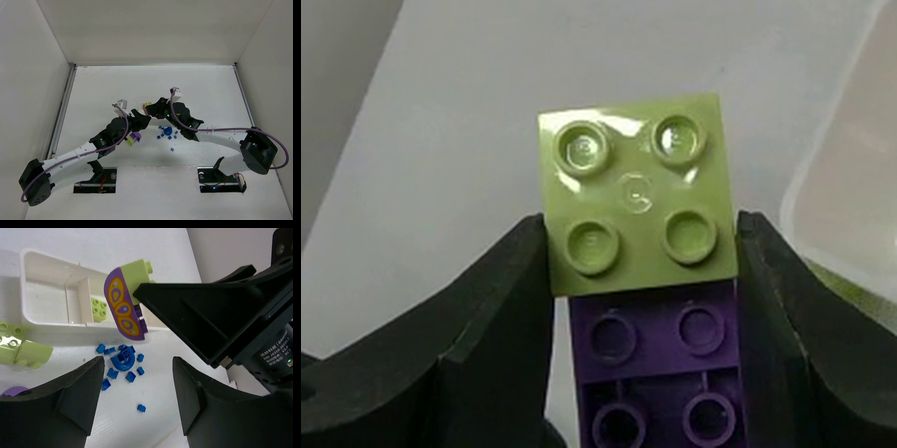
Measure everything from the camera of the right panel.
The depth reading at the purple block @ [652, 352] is 6 inches.
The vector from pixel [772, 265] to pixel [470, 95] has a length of 17 inches.
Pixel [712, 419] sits 6 inches from the camera.
